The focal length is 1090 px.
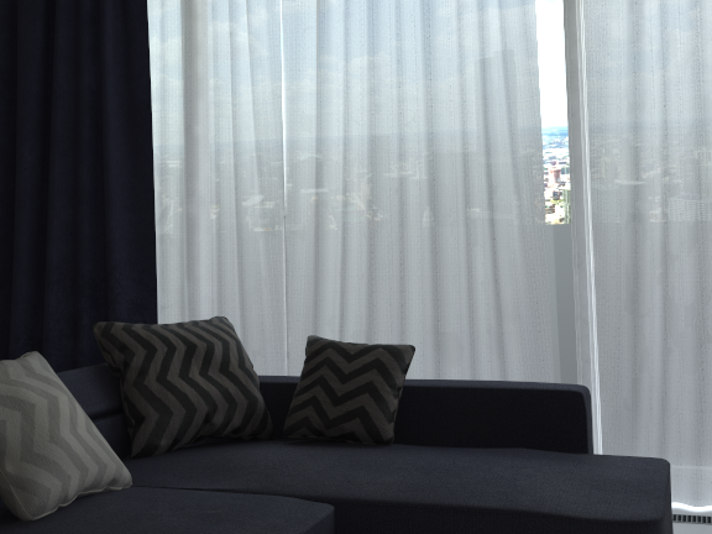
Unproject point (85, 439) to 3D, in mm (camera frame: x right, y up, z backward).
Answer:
(-739, -468, -3017)

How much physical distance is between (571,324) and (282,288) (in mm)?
1212

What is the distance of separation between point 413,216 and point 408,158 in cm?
24

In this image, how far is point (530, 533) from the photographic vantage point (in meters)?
2.93

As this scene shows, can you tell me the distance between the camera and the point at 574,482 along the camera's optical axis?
3.21m

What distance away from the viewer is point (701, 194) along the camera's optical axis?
412 centimetres

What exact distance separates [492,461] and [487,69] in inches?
66.4

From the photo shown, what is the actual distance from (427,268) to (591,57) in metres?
1.08

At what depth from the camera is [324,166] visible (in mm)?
4607

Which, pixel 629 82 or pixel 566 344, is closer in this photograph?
pixel 629 82

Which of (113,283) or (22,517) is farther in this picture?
(113,283)

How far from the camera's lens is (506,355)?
4.41 metres

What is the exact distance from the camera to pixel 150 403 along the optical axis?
12.0ft

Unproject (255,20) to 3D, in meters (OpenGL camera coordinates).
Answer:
(-0.44, 1.09, -4.72)

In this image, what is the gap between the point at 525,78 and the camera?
14.4 ft

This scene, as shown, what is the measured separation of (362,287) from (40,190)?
5.26 feet

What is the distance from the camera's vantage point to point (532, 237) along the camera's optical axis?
4396mm

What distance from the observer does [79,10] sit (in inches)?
193

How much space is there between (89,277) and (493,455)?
220 centimetres

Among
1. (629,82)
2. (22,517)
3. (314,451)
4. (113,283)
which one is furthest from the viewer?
(113,283)

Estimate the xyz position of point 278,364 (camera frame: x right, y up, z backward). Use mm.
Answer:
(-332, -411, -4729)

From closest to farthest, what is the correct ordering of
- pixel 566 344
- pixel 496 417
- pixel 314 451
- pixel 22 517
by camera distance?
pixel 22 517 → pixel 314 451 → pixel 496 417 → pixel 566 344
